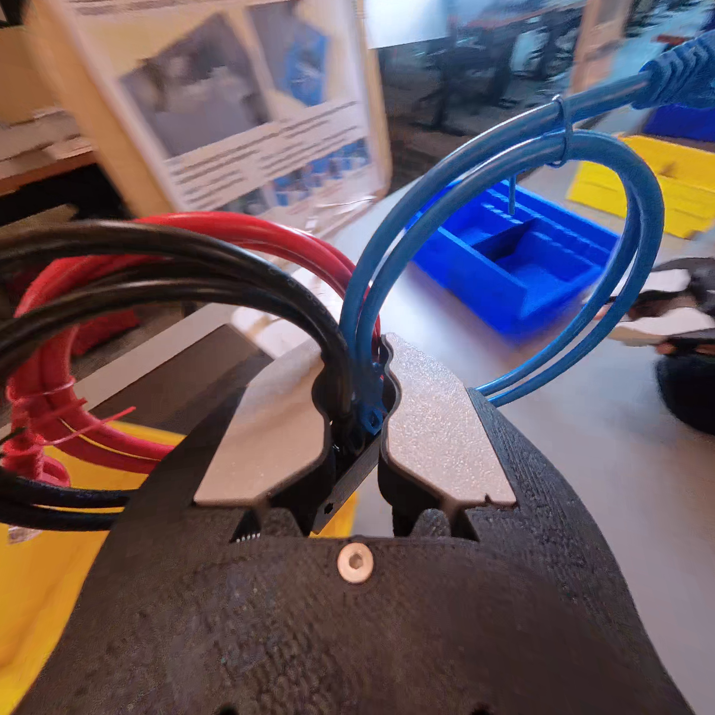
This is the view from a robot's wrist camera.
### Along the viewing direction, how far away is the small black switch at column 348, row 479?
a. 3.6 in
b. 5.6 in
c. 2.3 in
b

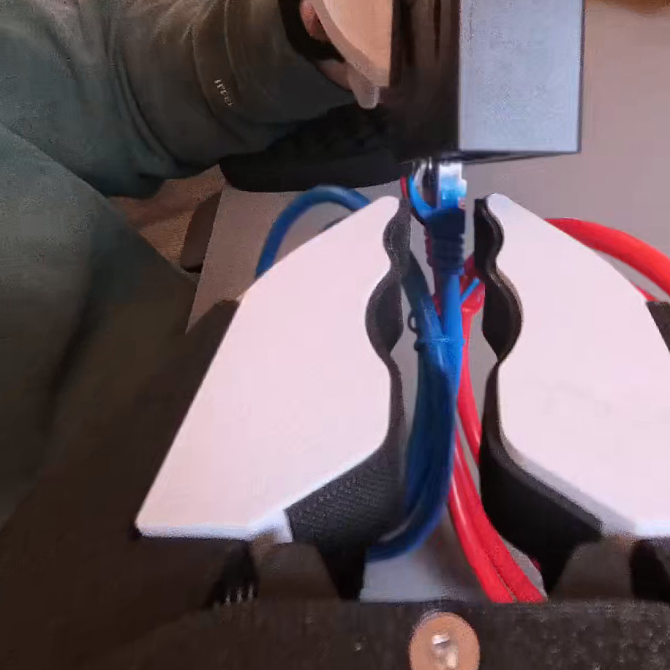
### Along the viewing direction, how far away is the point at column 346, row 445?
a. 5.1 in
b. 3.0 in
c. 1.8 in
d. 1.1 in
b

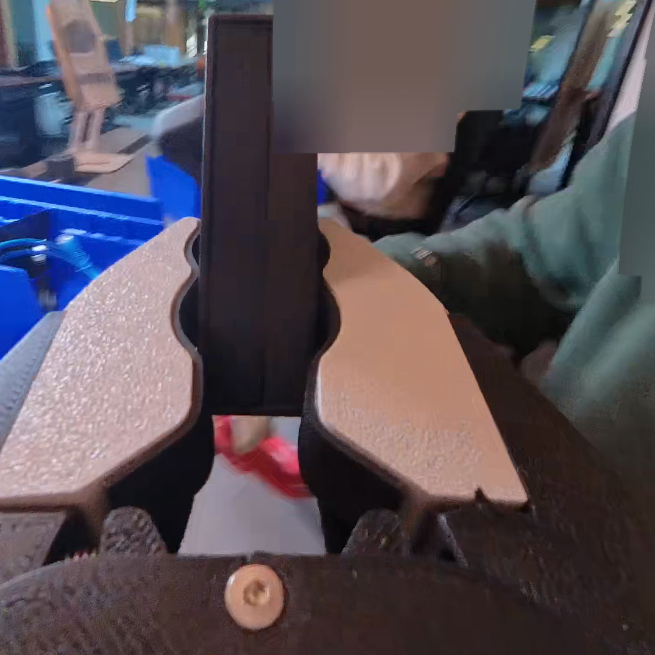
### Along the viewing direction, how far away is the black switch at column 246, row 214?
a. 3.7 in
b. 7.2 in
a

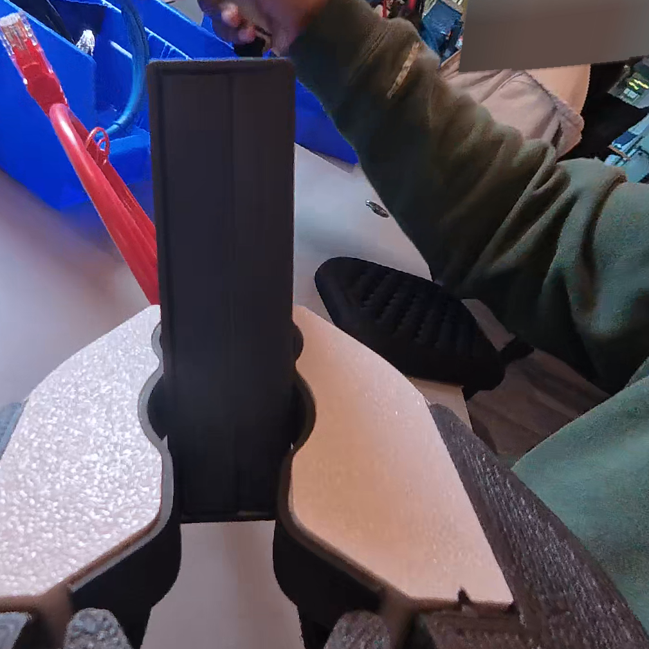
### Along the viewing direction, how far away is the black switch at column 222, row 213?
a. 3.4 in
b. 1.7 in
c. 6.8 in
a

